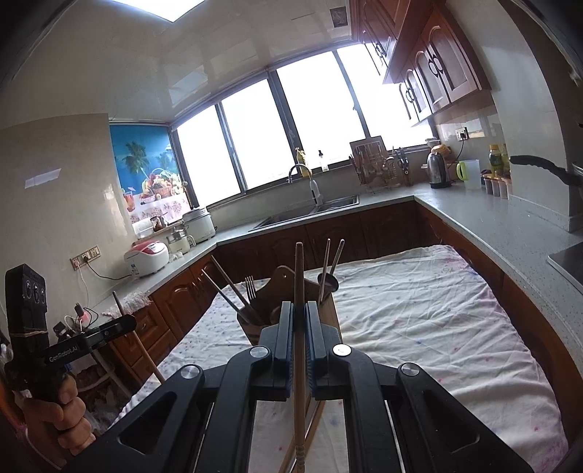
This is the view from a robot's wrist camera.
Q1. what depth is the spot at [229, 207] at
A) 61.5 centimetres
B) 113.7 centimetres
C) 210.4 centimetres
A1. C

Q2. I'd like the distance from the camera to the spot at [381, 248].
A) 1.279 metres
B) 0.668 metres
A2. A

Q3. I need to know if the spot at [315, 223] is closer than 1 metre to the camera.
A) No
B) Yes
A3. A

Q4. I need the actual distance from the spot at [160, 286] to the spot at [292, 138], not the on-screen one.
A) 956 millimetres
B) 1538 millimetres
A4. B

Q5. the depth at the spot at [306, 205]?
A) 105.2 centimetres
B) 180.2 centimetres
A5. B

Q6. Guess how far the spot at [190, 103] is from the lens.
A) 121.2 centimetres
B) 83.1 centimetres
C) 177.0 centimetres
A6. C

